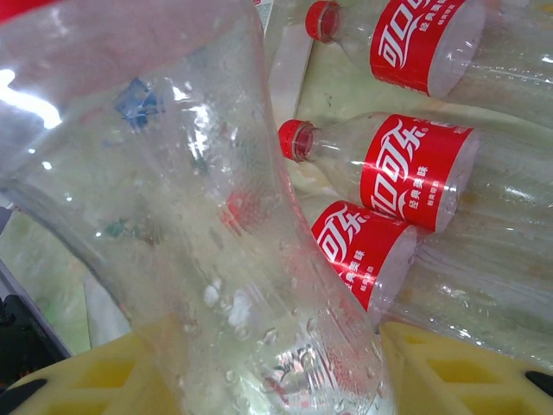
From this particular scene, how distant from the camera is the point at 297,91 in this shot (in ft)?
1.012

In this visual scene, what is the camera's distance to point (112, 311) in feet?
1.147

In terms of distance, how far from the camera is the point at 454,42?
0.192 m

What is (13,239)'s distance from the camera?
0.523m

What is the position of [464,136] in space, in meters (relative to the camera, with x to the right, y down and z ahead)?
(0.095, -0.037, 0.170)

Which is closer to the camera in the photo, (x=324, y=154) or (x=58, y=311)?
(x=324, y=154)

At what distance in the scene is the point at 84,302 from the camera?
382 mm

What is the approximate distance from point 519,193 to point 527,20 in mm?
100

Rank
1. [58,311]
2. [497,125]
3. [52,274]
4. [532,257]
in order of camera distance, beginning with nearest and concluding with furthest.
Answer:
[532,257]
[497,125]
[58,311]
[52,274]

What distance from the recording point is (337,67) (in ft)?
0.987

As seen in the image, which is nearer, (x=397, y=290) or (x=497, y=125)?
(x=397, y=290)

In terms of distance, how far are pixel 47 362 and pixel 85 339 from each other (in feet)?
0.157

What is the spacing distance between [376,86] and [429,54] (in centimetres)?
7.6

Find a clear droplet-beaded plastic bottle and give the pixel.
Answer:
(199, 190)

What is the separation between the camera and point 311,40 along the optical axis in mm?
313

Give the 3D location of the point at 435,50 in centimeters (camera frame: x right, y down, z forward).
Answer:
(9.2, -9.3, 19.6)

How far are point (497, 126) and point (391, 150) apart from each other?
0.091m

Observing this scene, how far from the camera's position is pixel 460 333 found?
192 millimetres
